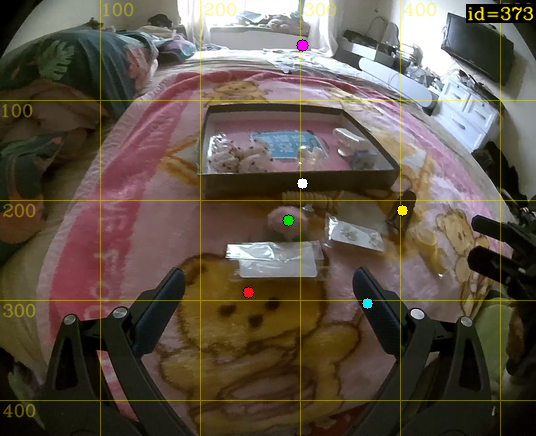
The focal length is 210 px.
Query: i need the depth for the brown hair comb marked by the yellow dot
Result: 10.1 in
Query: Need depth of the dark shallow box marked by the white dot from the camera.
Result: 10.0 in
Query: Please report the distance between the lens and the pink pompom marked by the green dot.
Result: 8.0 in
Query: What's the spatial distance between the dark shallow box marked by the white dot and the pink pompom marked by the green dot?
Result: 2.8 in
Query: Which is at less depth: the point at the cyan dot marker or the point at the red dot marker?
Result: the point at the cyan dot marker
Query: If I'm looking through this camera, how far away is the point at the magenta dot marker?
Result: 83.3 in
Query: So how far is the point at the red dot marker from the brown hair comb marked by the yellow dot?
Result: 9.5 in
